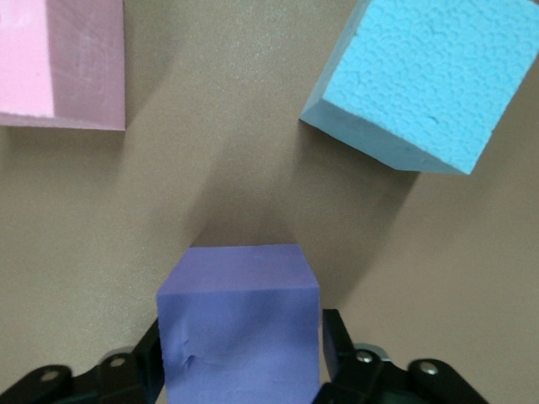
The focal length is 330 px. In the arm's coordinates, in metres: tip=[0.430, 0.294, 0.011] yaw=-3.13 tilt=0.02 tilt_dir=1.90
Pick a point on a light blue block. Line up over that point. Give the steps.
Light blue block: pixel (422, 76)
Spot straight below the gripper: (249, 321)
Error right in the image: about 0.062 m
Error up in the image: about 0.108 m
Image right, in the arm's axes = (cos(yaw), sin(yaw)) = (cos(-3.13), sin(-3.13)) = (-1.000, -0.012)
Image up, in the arm's axes = (-sin(yaw), cos(yaw)) = (0.012, -1.000)
Move = error right * image right + error up * image up = 0.062 * (-1.000, -0.012) + 0.108 * (0.012, -1.000) = (-0.061, -0.109) m
Target = tip + move = (0.430, 0.294) + (-0.061, -0.109) = (0.369, 0.185) m
Length of the move = sqrt((-0.061)^2 + (-0.109)^2) = 0.125 m
Lined up before the move (within 0.02 m)? 0.125 >= 0.02, so no
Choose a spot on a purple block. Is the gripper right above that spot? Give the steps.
Purple block: pixel (238, 307)
Spot straight below the gripper: (249, 321)
Error right in the image: about -0.001 m
Error up in the image: about 0.029 m
Image right, in the arm's axes = (cos(yaw), sin(yaw)) = (cos(-3.13), sin(-3.13)) = (-1.000, -0.012)
Image up, in the arm's axes = (-sin(yaw), cos(yaw)) = (0.012, -1.000)
Move = error right * image right + error up * image up = -0.001 * (-1.000, -0.012) + 0.029 * (0.012, -1.000) = (0.001, -0.029) m
Target = tip + move = (0.430, 0.294) + (0.001, -0.029) = (0.431, 0.265) m
Length of the move = sqrt(0.001^2 + (-0.029)^2) = 0.029 m
Lined up (within 0.02 m)? 0.029 >= 0.02, so no
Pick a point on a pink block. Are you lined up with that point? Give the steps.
Pink block: pixel (62, 80)
Spot straight below the gripper: (249, 321)
Error right in the image: about -0.060 m
Error up in the image: about 0.110 m
Image right, in the arm's axes = (cos(yaw), sin(yaw)) = (cos(-3.13), sin(-3.13)) = (-1.000, -0.012)
Image up, in the arm's axes = (-sin(yaw), cos(yaw)) = (0.012, -1.000)
Move = error right * image right + error up * image up = -0.060 * (-1.000, -0.012) + 0.110 * (0.012, -1.000) = (0.061, -0.109) m
Target = tip + move = (0.430, 0.294) + (0.061, -0.109) = (0.491, 0.185) m
Length of the move = sqrt(0.061^2 + (-0.109)^2) = 0.125 m
Lined up (within 0.02 m)? 0.125 >= 0.02, so no
